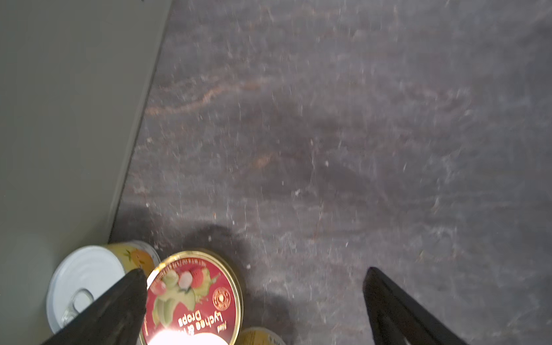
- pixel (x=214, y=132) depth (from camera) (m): 0.279
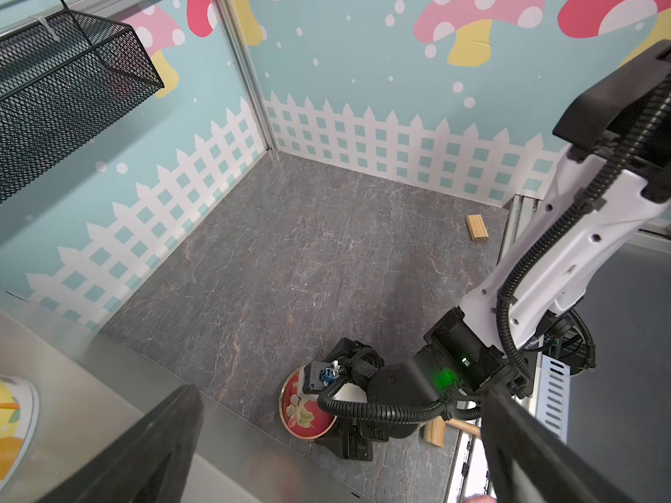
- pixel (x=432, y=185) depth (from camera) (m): 0.751
